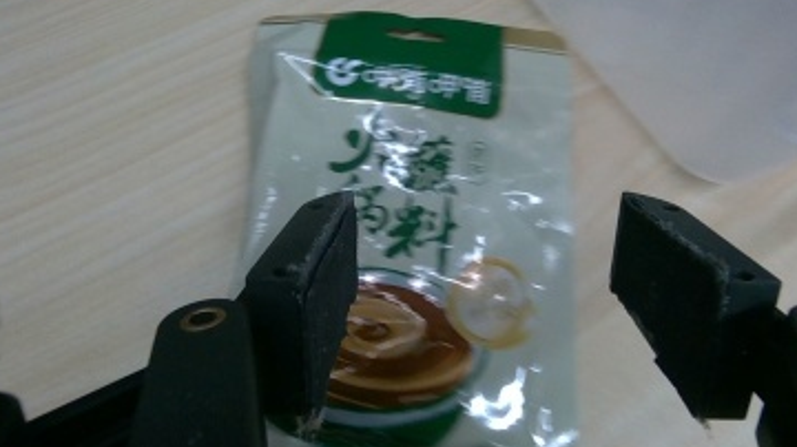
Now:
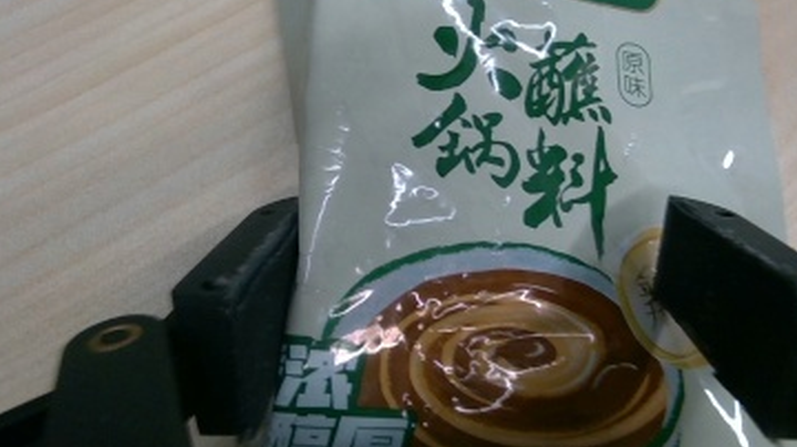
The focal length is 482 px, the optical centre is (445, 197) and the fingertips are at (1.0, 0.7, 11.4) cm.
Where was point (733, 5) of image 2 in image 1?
[555, 114]
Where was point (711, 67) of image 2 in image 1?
[533, 157]
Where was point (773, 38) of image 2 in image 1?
[585, 137]
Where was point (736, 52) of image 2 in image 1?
[554, 146]
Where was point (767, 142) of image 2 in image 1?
[571, 208]
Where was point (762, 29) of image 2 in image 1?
[576, 130]
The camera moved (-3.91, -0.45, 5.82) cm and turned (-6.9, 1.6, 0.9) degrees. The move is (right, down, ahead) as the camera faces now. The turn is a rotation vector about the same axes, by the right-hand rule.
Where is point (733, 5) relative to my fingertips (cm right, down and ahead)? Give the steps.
Match in image 1: (555, 114)
Lens distortion: small
Without the rotation = (555, 114) rotated by (6.9, -1.6, -0.9) degrees = (542, 52)
Shift in x = 542 - 733 = -191 px
Pixels from centre = 542 - 445 = 97 px
Depth = (focal length * move right - pixels from centre * move ahead) / shift = (482 * (-3.91) - 97 * 5.82) / (-191) = (-1884.62 - 564.54) / (-191) = -2449.16 / (-191) = 12.8 cm
Right of the camera = (x - centre x) * depth / focal length = (733 - 445) * 12.8 / 482 = 7.6 cm
Down from the camera = (y - centre y) * depth / focal length = (5 - 197) * 12.8 / 482 = -5.1 cm
Offset = (right, down, depth) - fingertips = (7.6, -5.1, 12.8) - (1.0, 0.7, 11.4) = (6.6, -5.8, 1.4) cm
Between the fingers? no
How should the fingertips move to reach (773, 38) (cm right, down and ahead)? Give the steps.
Match in image 1: (585, 137)
Lens distortion: small
Without the rotation = (585, 137) rotated by (6.9, -1.6, -0.9) degrees = (572, 75)
Shift in x = 572 - 773 = -201 px
Pixels from centre = 572 - 445 = 127 px
Depth = (focal length * move right - pixels from centre * move ahead) / shift = (482 * (-3.91) - 127 * 5.82) / (-201) = (-1884.62 - 739.14) / (-201) = -2623.76 / (-201) = 13.1 cm
Right of the camera ≈ 9.1 cm
Down from the camera ≈ -4.3 cm
Offset = (right, down, depth) - fingertips = (9.1, -4.3, 13.1) - (1.0, 0.7, 11.4) = (8.1, -5.0, 1.7) cm
Between the fingers? no
